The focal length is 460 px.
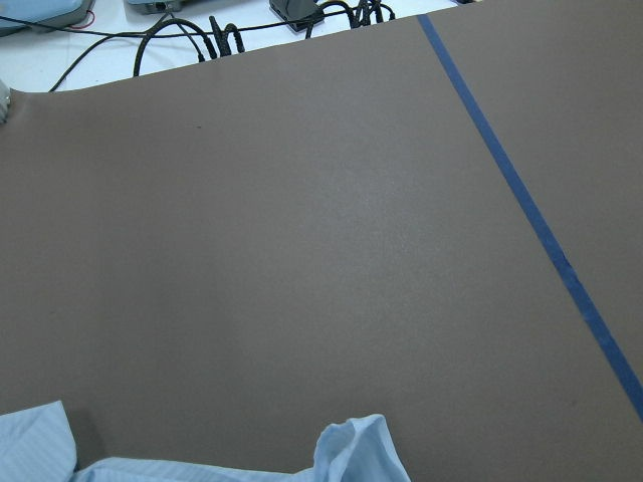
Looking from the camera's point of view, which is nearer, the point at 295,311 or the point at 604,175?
the point at 295,311

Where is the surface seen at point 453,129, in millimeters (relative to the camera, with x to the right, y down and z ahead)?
(101, -85, 358)

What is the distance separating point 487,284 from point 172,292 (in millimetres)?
201

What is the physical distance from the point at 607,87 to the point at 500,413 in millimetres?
277

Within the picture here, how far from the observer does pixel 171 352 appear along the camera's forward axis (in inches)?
11.08

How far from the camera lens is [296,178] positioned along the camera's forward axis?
1.129 ft

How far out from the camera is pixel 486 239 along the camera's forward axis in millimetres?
306

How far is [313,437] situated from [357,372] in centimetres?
4.3

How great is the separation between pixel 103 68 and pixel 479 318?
55.0 centimetres

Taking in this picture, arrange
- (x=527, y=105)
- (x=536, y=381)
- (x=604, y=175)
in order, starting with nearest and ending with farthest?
(x=536, y=381) → (x=604, y=175) → (x=527, y=105)

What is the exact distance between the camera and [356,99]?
1.249ft

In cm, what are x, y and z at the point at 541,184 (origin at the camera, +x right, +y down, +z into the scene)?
(15.3, -3.9, 32.6)

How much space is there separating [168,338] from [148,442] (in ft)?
0.19

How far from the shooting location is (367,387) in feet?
0.87

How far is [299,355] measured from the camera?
27.5 centimetres

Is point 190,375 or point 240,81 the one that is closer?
point 190,375

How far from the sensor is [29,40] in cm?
62.8

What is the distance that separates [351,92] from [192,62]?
0.28m

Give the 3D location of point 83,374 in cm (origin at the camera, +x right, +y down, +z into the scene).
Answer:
(-14.3, 8.1, 27.8)

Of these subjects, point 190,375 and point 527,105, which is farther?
point 527,105

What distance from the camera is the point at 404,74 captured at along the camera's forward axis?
0.39m

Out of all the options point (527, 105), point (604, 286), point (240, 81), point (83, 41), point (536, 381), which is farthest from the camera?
point (83, 41)

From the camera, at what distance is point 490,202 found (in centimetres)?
32.2
